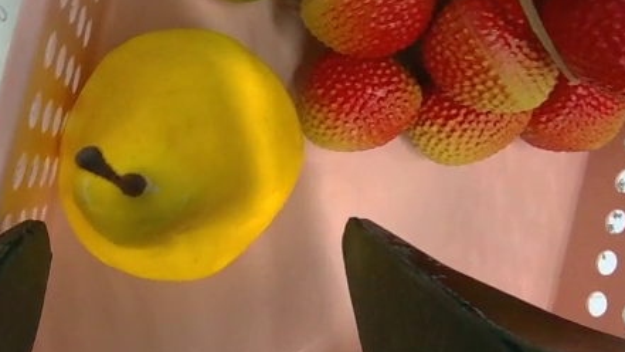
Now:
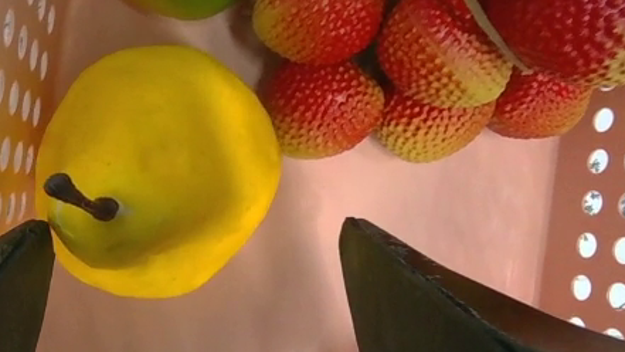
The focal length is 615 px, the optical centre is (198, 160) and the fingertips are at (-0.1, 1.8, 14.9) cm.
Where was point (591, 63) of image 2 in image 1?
out of view
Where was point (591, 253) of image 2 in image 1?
[610, 271]
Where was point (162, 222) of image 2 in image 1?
[189, 200]
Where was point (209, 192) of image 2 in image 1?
[234, 173]
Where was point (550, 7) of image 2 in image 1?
[610, 18]
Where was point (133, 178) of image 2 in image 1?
[161, 156]
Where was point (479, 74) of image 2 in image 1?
[525, 80]
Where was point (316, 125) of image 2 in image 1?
[353, 118]
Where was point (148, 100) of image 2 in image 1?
[176, 81]
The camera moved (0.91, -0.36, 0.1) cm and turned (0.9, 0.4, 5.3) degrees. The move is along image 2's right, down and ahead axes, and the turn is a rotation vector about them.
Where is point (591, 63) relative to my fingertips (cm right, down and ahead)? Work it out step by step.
In image 1: out of view, so can't triangulate
Depth by eye ≈ 13.5 cm
Right of the camera = (x − centre x) × depth / focal length = (591 − 198) × 13.5 / 615 = 8.6 cm
Down from the camera = (y − centre y) × depth / focal length = (63 − 160) × 13.5 / 615 = -2.1 cm
From the fingertips = (right, down, depth) − fingertips = (8.6, -2.1, 13.5) − (-0.1, 1.8, 14.9) = (8.7, -3.9, -1.4) cm
If I closed now, would that point be between the fingertips? no
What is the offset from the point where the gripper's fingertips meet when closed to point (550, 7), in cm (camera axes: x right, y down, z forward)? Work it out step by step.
In image 1: (610, 18)
Lens distortion: small
Without the rotation = (610, 18) rotated by (-0.9, -0.4, -5.3) degrees = (588, -8)
Disparity in x = 588 − 550 = 38 px
Pixels from centre = 588 − 198 = 390 px
Depth = (focal length × move right − pixels from centre × move ahead) / disparity = (615 × 0.91 − 390 × 0.1) / 38 = (559.65 − 39) / 38 = 520.65 / 38 = 13.7 cm
Right of the camera = (x − centre x) × depth / focal length = (550 − 198) × 13.7 / 615 = 7.8 cm
Down from the camera = (y − centre y) × depth / focal length = (7 − 160) × 13.7 / 615 = -3.4 cm
From the fingertips = (right, down, depth) − fingertips = (7.8, -3.4, 13.7) − (-0.1, 1.8, 14.9) = (7.9, -5.2, -1.2) cm
If I closed now, would that point be between the fingertips? no
